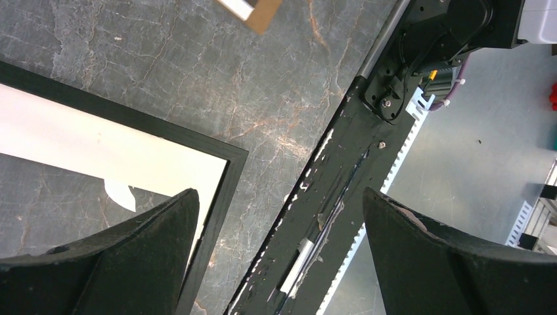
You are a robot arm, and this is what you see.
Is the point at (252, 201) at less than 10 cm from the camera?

nope

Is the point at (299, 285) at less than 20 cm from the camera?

nope

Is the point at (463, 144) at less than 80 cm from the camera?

yep

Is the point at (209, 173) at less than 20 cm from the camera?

nope

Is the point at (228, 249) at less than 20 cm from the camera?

nope

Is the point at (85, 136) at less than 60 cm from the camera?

yep

